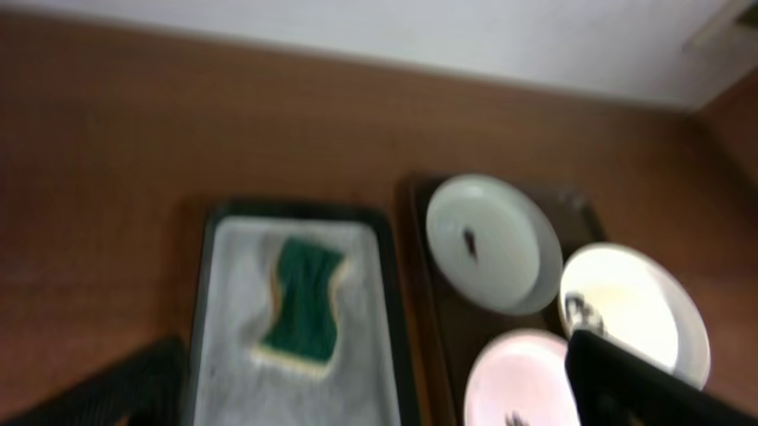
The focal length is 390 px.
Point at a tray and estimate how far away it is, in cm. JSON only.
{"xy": [243, 392], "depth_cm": 32.5}
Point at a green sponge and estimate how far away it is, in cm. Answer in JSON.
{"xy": [299, 342], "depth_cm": 33.6}
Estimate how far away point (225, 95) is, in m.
0.50
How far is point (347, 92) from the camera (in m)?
0.58
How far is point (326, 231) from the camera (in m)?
0.43
